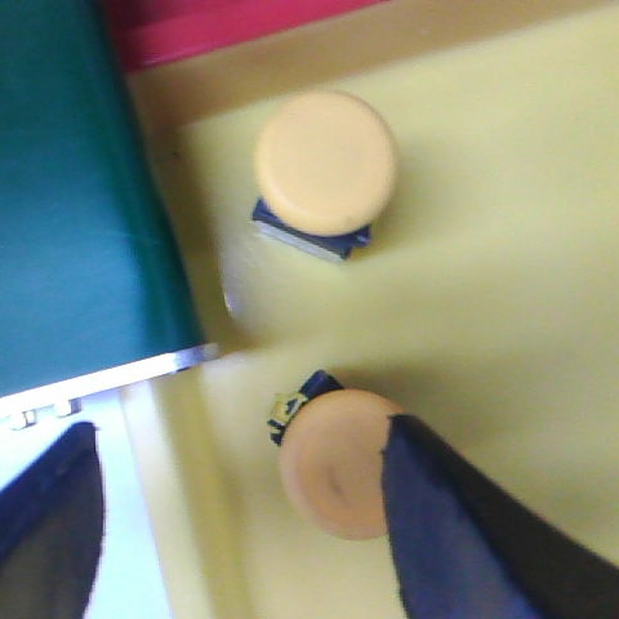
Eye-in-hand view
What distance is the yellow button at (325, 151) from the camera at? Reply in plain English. Close to 170 mm.
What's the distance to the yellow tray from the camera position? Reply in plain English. It's 241 mm away.
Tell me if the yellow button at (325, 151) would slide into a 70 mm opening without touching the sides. yes
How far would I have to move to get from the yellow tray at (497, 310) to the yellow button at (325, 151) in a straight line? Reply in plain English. Around 112 mm, point to point.
